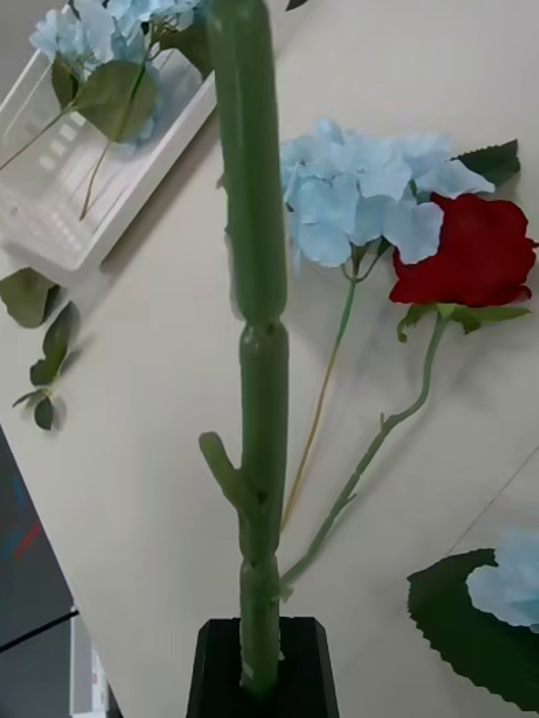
how far away is the red flower located at [468, 250] from the spot at pixel [174, 441]
Report lengths in centimeters.
Answer: 28.2
how far away is the red flower located at [468, 250] from the camera in this shot
Report lengths in centimeters.
Answer: 29.6
What is the distance between the spot at pixel [437, 323] and the spot at pixel [196, 226], measured point to point? Report lengths in centimeters.
Answer: 28.7
Hey, which is nearer the camera, the spot at pixel [402, 103] or the spot at pixel [196, 226]?
Answer: spot at pixel [402, 103]
